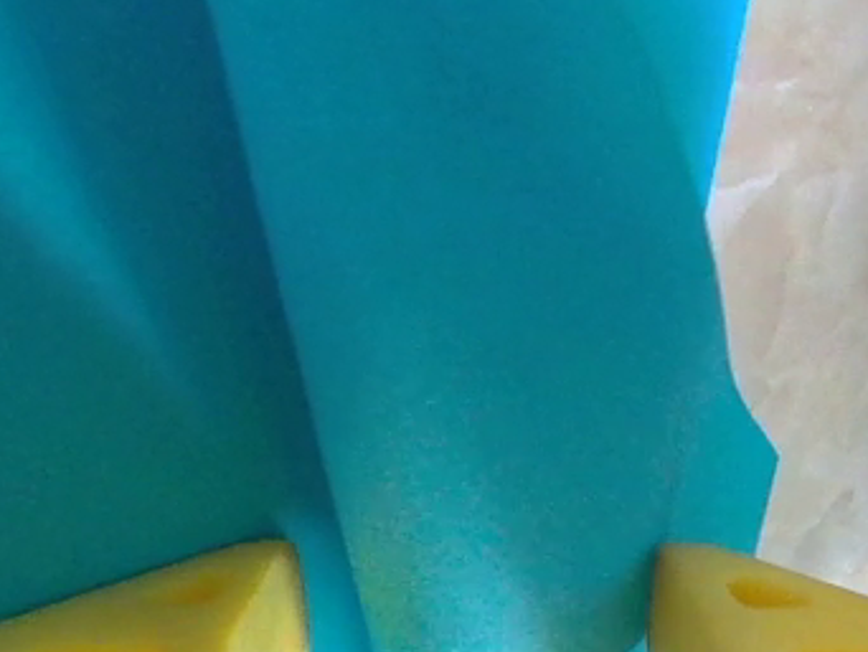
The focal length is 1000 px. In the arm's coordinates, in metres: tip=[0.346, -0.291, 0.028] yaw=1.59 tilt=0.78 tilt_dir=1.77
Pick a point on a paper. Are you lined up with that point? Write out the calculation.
Paper: pixel (432, 117)
Spot straight below the gripper: (474, 590)
Gap right in the picture ≈ -0.004 m
Gap up in the picture ≈ 0.045 m
Picture right, in the arm's axes = (cos(yaw), sin(yaw)) = (cos(1.59), sin(1.59)) = (-0.019, 1.000)
Picture up, in the arm's axes = (-sin(yaw), cos(yaw)) = (-1.000, -0.019)
Move = gap right × picture right + gap up × picture up = -0.004 × (-0.019, 1.000) + 0.045 × (-1.000, -0.019) = (-0.045, -0.005) m
Goal = tip + move = (0.346, -0.291) + (-0.045, -0.005) = (0.301, -0.296) m
Length of the move = √((-0.045)² + (-0.005)²) = 0.045 m
Lined up (within 0.02 m)? 0.045 ≥ 0.02, so no
